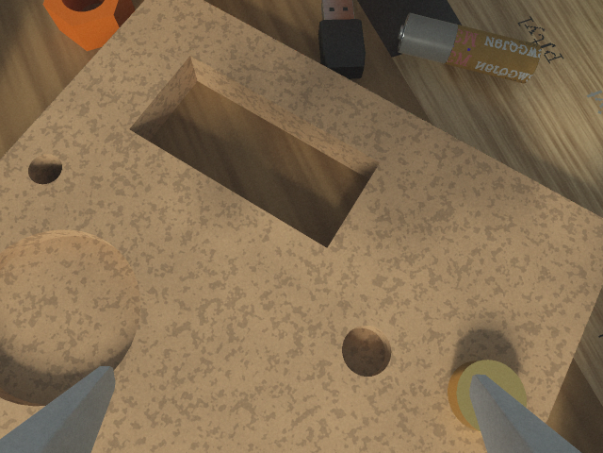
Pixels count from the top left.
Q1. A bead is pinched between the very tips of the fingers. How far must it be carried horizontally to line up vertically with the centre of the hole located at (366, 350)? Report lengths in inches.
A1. approximately 0.9 inches

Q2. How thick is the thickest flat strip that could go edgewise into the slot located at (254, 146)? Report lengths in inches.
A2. approximately 1.3 inches

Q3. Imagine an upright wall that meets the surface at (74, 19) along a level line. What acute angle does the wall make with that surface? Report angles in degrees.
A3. approximately 90°

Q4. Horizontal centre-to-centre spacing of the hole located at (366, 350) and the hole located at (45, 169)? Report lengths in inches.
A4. approximately 4.5 inches

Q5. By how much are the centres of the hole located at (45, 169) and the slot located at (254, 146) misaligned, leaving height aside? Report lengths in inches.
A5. approximately 2.6 inches

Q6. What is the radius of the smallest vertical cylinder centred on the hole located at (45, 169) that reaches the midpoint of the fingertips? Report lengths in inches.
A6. approximately 3.9 inches

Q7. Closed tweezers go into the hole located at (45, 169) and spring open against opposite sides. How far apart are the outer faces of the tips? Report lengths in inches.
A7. approximately 0.4 inches

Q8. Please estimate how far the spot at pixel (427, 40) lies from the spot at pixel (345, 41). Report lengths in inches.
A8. approximately 1.2 inches

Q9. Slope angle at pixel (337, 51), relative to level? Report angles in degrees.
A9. approximately 2°

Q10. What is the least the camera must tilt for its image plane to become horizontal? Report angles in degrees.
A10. approximately 18°

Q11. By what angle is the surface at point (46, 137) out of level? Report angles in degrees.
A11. approximately 0°

